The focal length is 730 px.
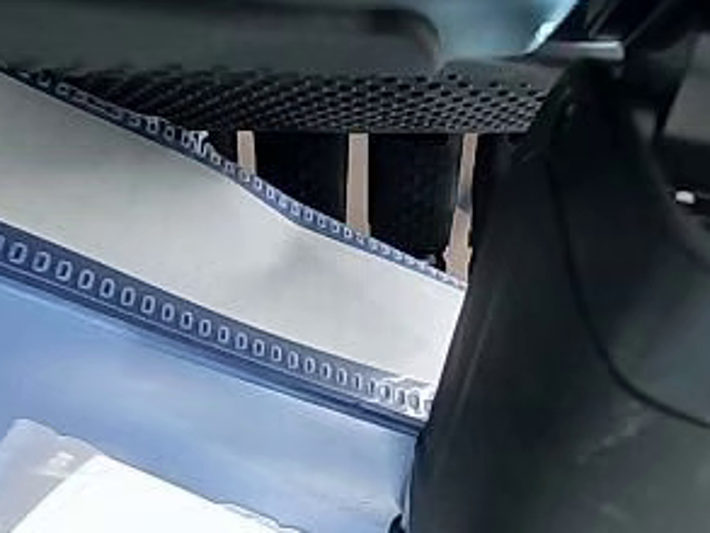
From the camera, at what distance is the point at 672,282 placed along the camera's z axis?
0.178ft

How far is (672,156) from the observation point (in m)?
0.06

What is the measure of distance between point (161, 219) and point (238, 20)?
41mm

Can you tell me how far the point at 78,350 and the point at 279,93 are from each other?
0.126ft

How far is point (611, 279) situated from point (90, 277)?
0.190ft

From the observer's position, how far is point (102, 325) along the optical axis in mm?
83

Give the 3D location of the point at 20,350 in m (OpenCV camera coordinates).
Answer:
(-0.040, 0.010, 0.088)

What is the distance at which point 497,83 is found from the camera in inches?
3.34

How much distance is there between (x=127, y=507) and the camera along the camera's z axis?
0.11m

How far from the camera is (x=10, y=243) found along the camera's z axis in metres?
0.08

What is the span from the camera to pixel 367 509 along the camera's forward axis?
9.8cm

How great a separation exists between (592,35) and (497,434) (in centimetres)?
3.7

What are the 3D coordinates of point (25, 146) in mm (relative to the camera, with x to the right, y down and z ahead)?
(-41, -15, 92)

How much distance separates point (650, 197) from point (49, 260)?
6.4 centimetres

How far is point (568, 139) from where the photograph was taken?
0.06m

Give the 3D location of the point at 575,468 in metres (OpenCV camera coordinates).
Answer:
(0.019, 0.018, 0.063)

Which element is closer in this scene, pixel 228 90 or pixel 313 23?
pixel 313 23

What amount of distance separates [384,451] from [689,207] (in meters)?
0.05

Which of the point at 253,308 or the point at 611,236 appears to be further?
the point at 253,308

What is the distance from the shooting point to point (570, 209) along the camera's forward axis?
61mm
